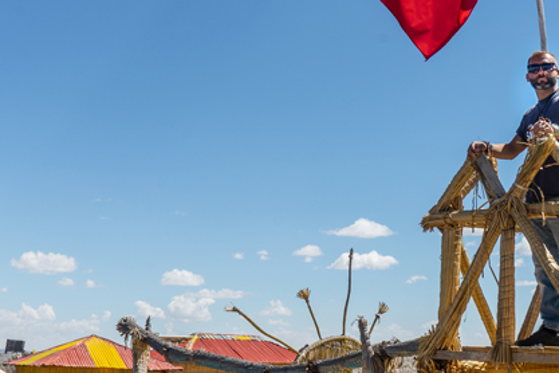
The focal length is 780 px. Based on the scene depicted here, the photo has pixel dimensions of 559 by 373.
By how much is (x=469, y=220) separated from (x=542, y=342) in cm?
95

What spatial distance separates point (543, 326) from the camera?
5412 millimetres

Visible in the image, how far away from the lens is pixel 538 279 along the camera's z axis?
223 inches

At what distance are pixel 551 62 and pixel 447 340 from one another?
7.16ft

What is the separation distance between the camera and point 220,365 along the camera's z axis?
9.06 meters

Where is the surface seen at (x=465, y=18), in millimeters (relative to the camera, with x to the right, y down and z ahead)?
(1618, -1461, 6665)

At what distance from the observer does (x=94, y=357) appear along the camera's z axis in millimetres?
25791

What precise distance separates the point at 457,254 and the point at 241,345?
23.2 meters

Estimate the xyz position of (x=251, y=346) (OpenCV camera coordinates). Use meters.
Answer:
(-0.99, 5.77, 28.63)

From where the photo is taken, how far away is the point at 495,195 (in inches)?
204

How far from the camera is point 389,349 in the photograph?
698cm

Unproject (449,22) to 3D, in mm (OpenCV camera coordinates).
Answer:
(1479, -1427, 6676)

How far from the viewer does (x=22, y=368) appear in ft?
84.8

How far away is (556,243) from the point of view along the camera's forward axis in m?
5.11

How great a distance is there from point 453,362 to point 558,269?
127 cm

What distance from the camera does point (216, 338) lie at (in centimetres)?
2751

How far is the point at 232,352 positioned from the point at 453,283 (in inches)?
873
